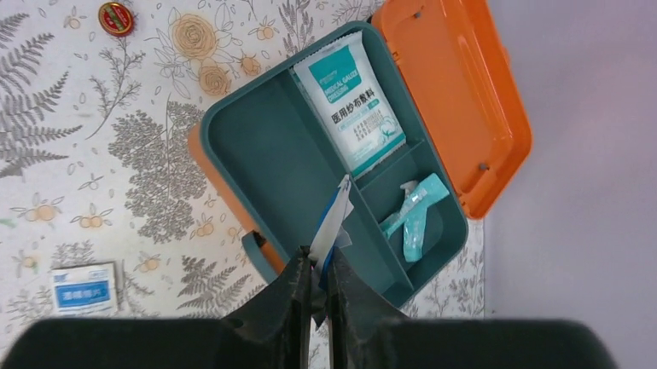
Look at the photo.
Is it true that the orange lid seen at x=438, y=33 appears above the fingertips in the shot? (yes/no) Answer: Yes.
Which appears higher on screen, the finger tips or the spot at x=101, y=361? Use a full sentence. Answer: In the shot, the finger tips appear higher than the spot at x=101, y=361.
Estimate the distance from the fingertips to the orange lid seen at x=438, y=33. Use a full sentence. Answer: The gap from the gripper tips to the orange lid seen at x=438, y=33 is around 12.2 in.
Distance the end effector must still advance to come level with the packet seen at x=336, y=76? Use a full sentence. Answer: The remaining forward travel before the fingers are even with the packet seen at x=336, y=76 is 6.8 in.
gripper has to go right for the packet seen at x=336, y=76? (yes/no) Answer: yes
